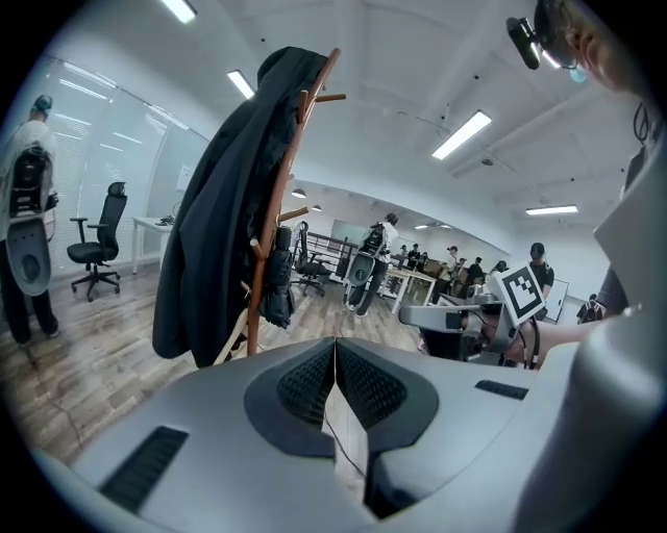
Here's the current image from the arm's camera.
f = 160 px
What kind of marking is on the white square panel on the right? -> It has a blocky black-and-white pattern, like a square marker code.
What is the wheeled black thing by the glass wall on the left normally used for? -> It is an office chair, used for sitting on, usually at a desk.
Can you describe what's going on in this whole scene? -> A gripper is in the foreground of a bright indoor room with a wood-look floor and strip lights on the ceiling. A wooden coat rack with dark items hanging on it stands just ahead. Several people are around the room, some wearing backpack-like gear, along with office chairs and tables.
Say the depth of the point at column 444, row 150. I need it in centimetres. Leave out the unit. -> 187
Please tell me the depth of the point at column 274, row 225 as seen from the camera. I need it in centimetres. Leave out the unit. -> 39
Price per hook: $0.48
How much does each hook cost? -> $0.48 per hook
